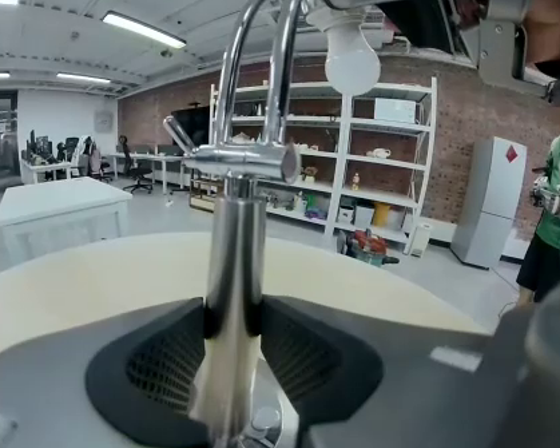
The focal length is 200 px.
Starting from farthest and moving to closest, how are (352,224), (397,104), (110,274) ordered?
(352,224) → (397,104) → (110,274)

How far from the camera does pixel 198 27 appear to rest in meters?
2.06

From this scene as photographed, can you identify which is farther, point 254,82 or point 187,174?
point 187,174

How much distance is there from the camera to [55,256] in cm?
29.6

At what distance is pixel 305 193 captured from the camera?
122.92 inches

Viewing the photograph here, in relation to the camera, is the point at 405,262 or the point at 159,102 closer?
the point at 405,262

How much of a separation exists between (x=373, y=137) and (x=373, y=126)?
0.43 m

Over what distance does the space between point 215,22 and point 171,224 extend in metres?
3.04

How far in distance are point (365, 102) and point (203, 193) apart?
2990 millimetres

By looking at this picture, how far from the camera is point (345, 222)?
2622mm

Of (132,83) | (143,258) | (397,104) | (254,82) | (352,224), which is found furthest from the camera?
(132,83)

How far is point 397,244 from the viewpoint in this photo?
2.72 m

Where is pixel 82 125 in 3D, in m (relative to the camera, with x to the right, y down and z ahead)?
(-5.241, -2.640, 3.389)

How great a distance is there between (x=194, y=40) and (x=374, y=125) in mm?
3240

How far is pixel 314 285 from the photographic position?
424mm

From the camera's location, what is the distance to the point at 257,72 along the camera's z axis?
117.79 inches

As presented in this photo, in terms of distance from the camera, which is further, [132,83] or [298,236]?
[132,83]

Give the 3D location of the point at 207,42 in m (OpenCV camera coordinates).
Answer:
(-1.107, -3.197, 2.555)

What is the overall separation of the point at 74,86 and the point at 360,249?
698.5 cm

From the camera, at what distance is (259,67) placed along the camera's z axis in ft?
9.65

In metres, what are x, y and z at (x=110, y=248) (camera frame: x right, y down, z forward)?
(-0.417, 0.072, 0.394)

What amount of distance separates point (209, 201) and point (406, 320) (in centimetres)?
303.5

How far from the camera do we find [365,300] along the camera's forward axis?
0.39 m
